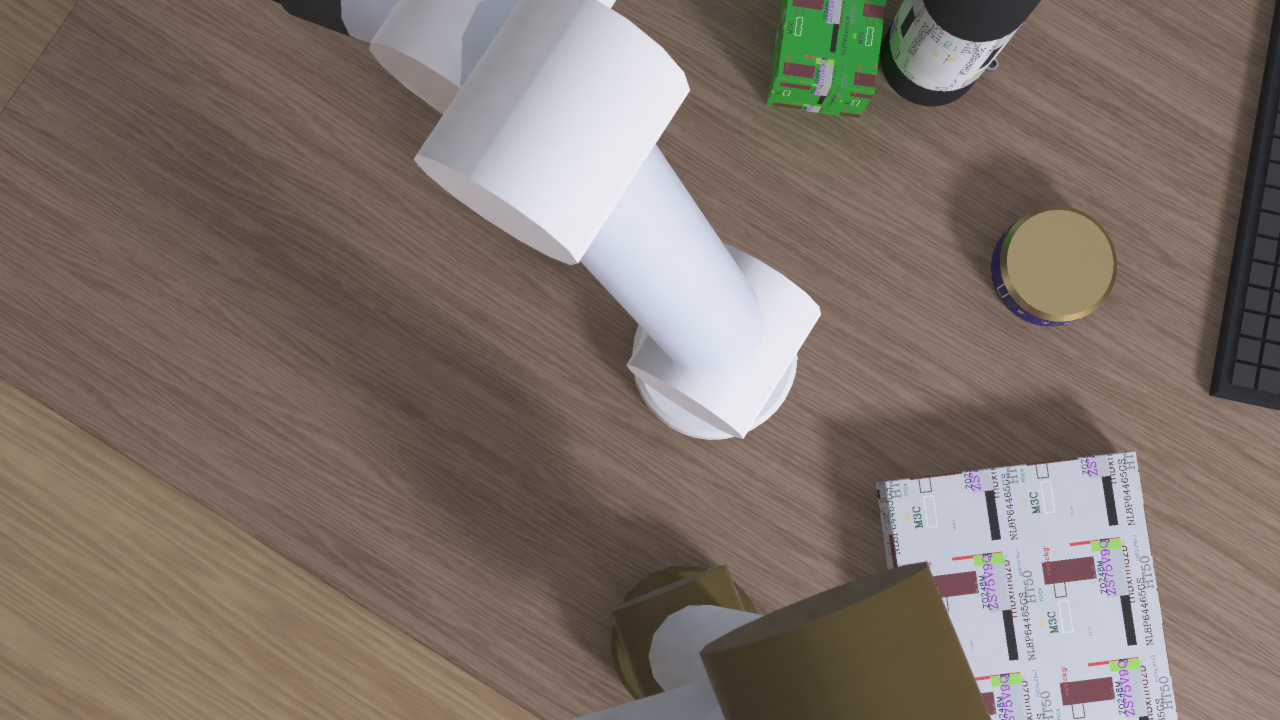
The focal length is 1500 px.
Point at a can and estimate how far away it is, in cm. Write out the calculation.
Location: (1054, 266)
Edges: (997, 294), (1109, 238)
Apparent span = sqrt((1109 - 997)**2 + (294 - 238)**2) = 125 px
Real span ~ 8.9 cm
Distance = focal length * real span / apparent span = 1500 * 8.9 / 125 = 106.8 cm
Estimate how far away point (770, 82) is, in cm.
111.6
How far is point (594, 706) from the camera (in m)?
1.07
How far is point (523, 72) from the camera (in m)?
0.66
